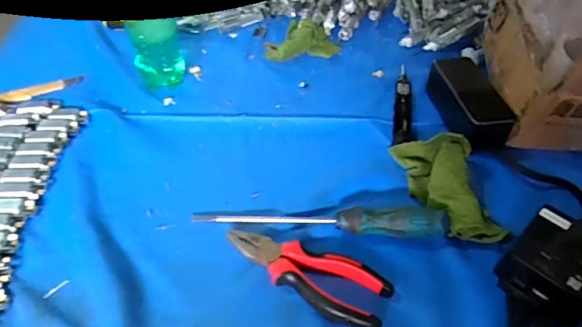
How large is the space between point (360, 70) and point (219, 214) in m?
0.309

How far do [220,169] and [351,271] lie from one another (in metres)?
0.191

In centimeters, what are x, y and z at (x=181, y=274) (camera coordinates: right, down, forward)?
(-10.0, 10.2, 41.2)

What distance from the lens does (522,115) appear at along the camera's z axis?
496 mm

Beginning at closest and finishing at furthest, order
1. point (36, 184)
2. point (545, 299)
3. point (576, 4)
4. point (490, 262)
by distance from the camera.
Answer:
point (545, 299) → point (490, 262) → point (36, 184) → point (576, 4)

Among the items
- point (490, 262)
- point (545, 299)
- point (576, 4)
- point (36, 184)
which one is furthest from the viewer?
point (576, 4)

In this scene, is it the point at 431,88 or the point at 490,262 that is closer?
the point at 490,262

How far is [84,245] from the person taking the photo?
42.4 cm

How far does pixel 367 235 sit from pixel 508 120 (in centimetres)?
21.7

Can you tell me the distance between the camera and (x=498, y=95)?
0.535 meters

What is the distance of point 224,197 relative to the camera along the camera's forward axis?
1.555 ft

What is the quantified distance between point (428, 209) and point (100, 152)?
1.196 feet

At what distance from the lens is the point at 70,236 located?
16.97 inches

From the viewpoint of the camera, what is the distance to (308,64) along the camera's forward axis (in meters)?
0.643

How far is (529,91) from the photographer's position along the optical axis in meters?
0.480

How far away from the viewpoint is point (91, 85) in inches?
23.71

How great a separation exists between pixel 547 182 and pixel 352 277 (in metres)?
0.256

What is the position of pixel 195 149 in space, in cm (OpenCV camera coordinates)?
(-11.2, -1.6, 52.3)

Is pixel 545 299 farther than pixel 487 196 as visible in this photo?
No

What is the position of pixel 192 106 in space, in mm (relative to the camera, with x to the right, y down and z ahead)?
(-127, -73, 577)

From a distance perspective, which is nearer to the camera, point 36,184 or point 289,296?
point 289,296

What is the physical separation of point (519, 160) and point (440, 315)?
23.3 cm

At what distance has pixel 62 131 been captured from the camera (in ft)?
1.731
